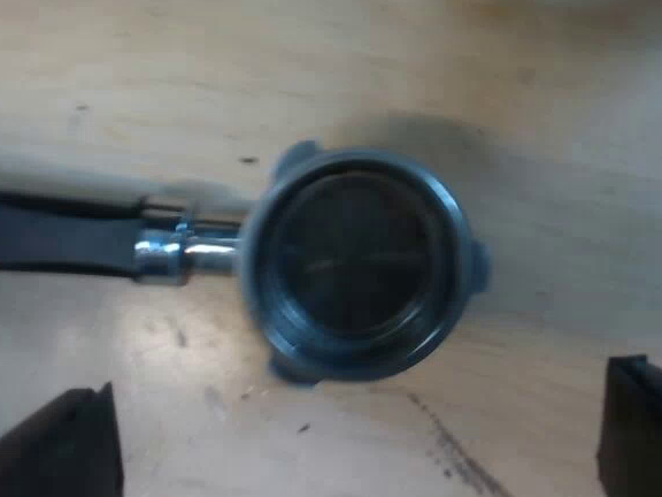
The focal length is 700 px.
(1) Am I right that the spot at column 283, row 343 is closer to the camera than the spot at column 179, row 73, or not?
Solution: Yes
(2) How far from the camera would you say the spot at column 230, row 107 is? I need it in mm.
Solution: 212 mm
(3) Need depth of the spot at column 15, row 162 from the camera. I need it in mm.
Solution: 219 mm
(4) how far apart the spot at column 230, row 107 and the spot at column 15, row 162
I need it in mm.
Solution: 69 mm
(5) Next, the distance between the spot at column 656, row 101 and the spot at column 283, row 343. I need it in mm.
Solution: 127 mm
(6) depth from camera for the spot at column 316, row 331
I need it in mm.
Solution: 192 mm
